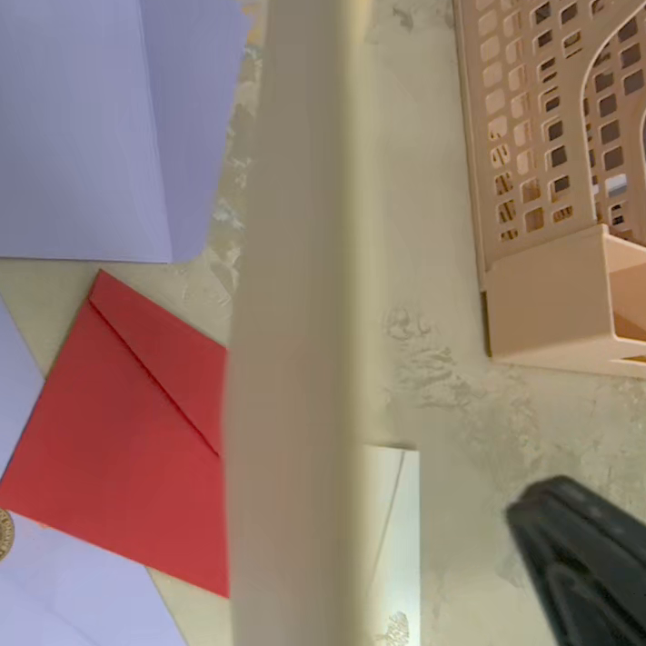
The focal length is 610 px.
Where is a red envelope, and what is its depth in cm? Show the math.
Pixel: (114, 467)
Opposite edges: (108, 549), (205, 337)
Span in the image = √((205 − 108)² + (549 − 337)²) = 233 px
Physical span ≈ 10.6 cm
Depth = focal length × physical span / span in the image = 610 × 10.6 / 233 = 27.8 cm
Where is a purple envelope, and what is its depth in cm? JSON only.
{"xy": [78, 20], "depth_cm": 30.1}
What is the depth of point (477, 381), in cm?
44.0
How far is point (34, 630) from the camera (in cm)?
25.2
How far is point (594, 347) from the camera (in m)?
0.403
